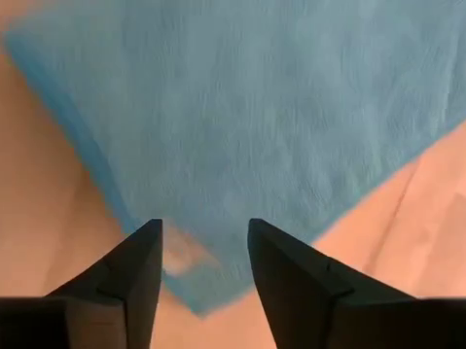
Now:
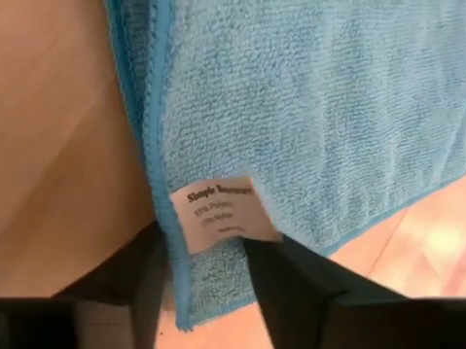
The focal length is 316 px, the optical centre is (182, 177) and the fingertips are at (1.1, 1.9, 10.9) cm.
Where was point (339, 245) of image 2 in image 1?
[330, 222]
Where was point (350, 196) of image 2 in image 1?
[331, 177]
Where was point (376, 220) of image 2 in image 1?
[370, 186]
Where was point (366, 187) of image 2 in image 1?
[347, 162]
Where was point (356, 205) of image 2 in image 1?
[340, 183]
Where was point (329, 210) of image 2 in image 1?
[310, 196]
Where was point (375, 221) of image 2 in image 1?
[369, 188]
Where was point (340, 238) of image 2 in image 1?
[329, 216]
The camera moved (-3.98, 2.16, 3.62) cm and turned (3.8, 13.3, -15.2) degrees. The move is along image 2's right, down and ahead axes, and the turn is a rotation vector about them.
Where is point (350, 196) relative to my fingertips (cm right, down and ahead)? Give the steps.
Same point in image 1: (331, 177)
Lens distortion: small
Corrected for the turn = (331, 177) rotated by (-3.8, -13.3, 15.2) degrees = (243, 224)
Disparity in x = 243 - 350 = -107 px
Pixels from centre = 243 - 182 = 61 px
Depth = (focal length * move right - pixels from centre * move ahead) / disparity = (316 * (-3.98) - 61 * 3.62) / (-107) = (-1257.68 - 220.82) / (-107) = -1478.5 / (-107) = 13.8 cm
Right of the camera = (x - centre x) * depth / focal length = (350 - 182) * 13.8 / 316 = 7.3 cm
Down from the camera = (y - centre y) * depth / focal length = (196 - 177) * 13.8 / 316 = 0.8 cm
From the fingertips = (right, down, depth) - fingertips = (7.3, 0.8, 13.8) - (1.1, 1.9, 10.9) = (6.2, -1.1, 2.9) cm
Would the fingertips close on that exact spot? no
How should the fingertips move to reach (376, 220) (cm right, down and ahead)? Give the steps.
Same point in image 1: (370, 186)
Lens distortion: small
Corrected for the turn = (370, 186) rotated by (-3.8, -13.3, 15.2) degrees = (273, 241)
Disparity in x = 273 - 376 = -103 px
Pixels from centre = 273 - 182 = 91 px
Depth = (focal length * move right - pixels from centre * move ahead) / disparity = (316 * (-3.98) - 91 * 3.62) / (-103) = (-1257.68 - 329.42) / (-103) = -1587.1 / (-103) = 15.4 cm
Right of the camera = (x - centre x) * depth / focal length = (376 - 182) * 15.4 / 316 = 9.5 cm
Down from the camera = (y - centre y) * depth / focal length = (220 - 177) * 15.4 / 316 = 2.1 cm
From the fingertips = (right, down, depth) - fingertips = (9.5, 2.1, 15.4) - (1.1, 1.9, 10.9) = (8.4, 0.2, 4.5) cm
Would the fingertips close on that exact spot? no
